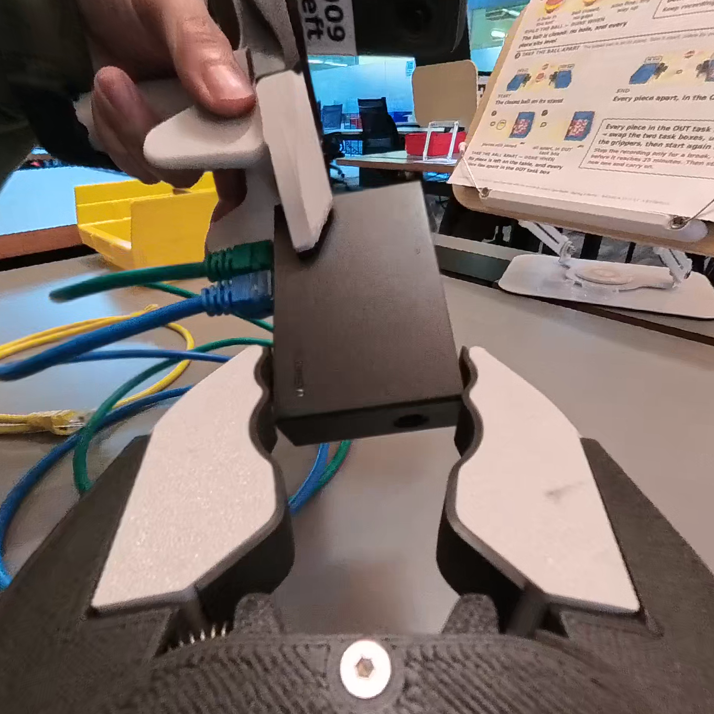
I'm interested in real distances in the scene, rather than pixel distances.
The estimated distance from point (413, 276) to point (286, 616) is 148 mm.
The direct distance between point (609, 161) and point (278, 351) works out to 403 mm.
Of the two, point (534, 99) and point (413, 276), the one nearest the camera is point (413, 276).
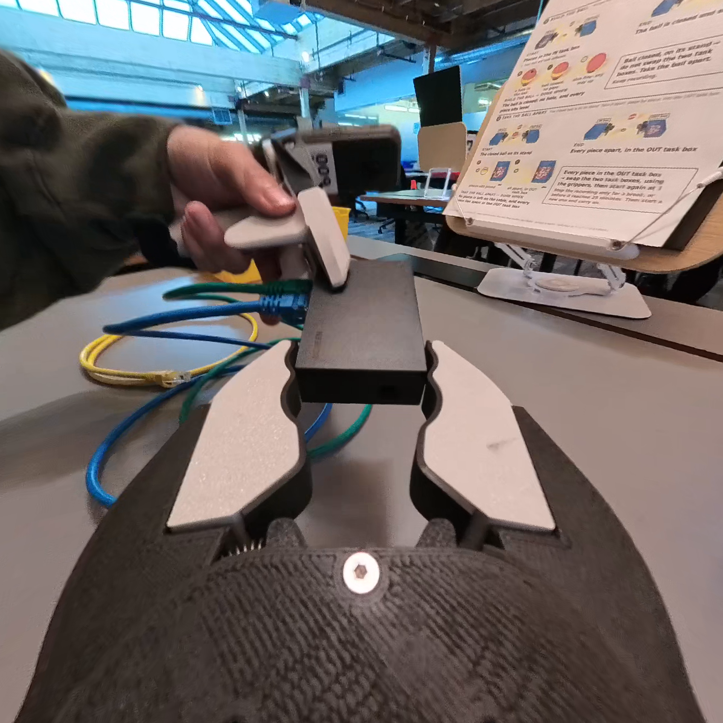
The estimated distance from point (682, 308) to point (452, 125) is 1731 mm.
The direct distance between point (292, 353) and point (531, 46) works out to 602 mm.
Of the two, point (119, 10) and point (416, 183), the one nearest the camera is point (416, 183).
